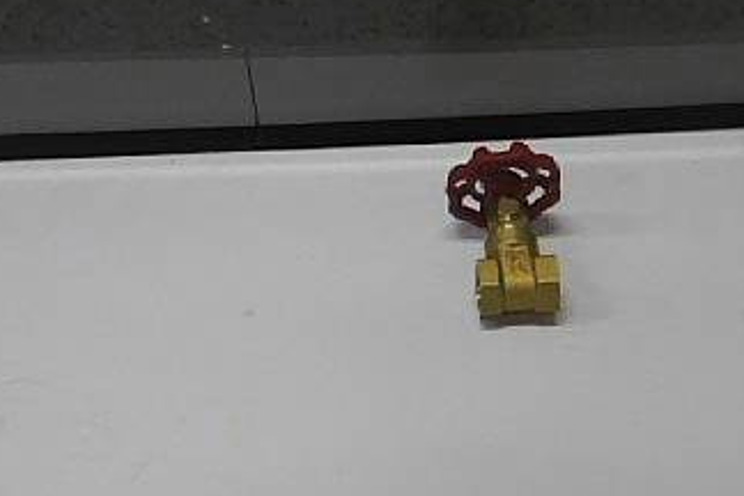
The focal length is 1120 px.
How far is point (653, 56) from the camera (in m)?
0.539
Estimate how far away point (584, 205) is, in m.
0.529
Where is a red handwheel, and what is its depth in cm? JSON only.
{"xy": [520, 173], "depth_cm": 48.6}
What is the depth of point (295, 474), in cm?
42.3
